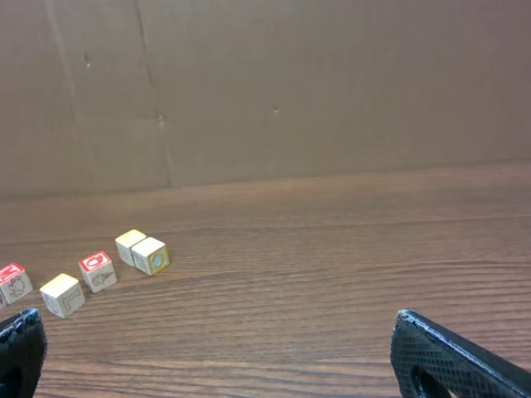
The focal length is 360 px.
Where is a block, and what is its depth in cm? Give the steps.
Location: (62, 294)
Edge pixels: (47, 307), (80, 284)
Size in the image = √((80 − 47)² + (307 − 284)²) = 40 px
Real size ≈ 4.1 cm
Depth = focal length × real size ÷ size in the image = 360 × 4.1 ÷ 40 = 36.9 cm
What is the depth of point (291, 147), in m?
0.601
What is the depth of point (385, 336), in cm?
30.1
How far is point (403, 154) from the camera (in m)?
0.585
